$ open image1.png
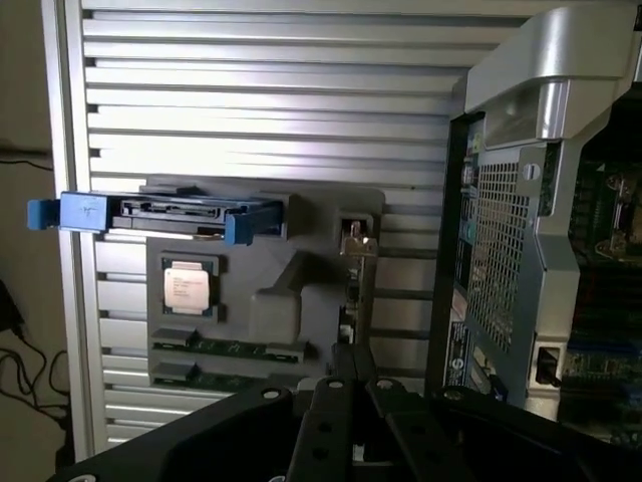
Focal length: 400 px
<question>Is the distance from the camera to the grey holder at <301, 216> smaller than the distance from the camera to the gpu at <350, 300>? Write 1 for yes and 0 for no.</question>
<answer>0</answer>
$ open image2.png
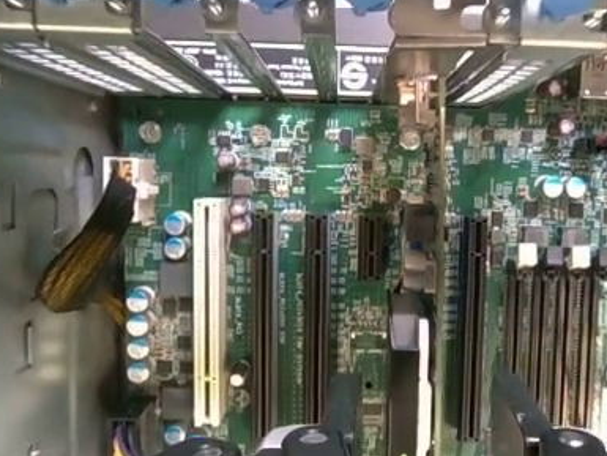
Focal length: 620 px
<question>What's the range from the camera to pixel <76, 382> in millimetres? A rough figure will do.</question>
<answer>approximately 230 millimeters</answer>
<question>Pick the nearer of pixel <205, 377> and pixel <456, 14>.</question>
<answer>pixel <456, 14></answer>
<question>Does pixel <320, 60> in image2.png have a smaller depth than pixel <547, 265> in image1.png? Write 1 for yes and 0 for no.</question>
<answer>1</answer>
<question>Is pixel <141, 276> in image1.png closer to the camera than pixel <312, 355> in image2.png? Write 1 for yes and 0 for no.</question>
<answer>0</answer>
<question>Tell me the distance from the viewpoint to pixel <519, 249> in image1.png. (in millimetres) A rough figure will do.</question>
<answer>approximately 217 millimeters</answer>
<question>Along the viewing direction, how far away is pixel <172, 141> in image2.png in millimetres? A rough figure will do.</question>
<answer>approximately 247 millimeters</answer>
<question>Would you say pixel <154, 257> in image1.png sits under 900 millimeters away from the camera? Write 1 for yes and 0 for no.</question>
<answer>1</answer>
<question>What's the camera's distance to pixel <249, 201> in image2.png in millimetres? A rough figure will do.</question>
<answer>approximately 247 millimeters</answer>
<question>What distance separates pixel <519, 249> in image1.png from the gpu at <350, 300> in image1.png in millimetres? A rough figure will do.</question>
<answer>approximately 125 millimeters</answer>
